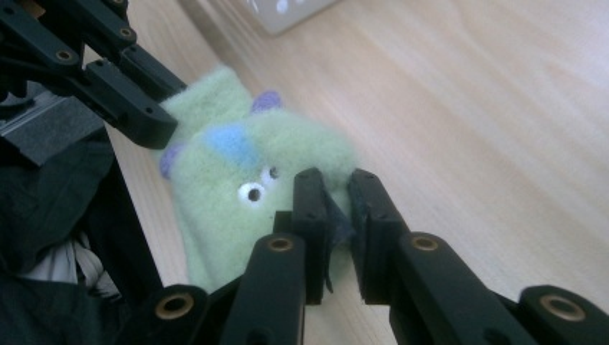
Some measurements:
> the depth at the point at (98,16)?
It's roughly 146 millimetres from the lens.
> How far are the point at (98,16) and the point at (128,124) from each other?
Around 57 millimetres.
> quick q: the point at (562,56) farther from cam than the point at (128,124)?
Yes.
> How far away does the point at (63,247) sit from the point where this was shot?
I'd say 278 millimetres.
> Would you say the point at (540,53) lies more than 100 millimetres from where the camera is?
Yes.
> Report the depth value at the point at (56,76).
Roughly 123 millimetres from the viewpoint.
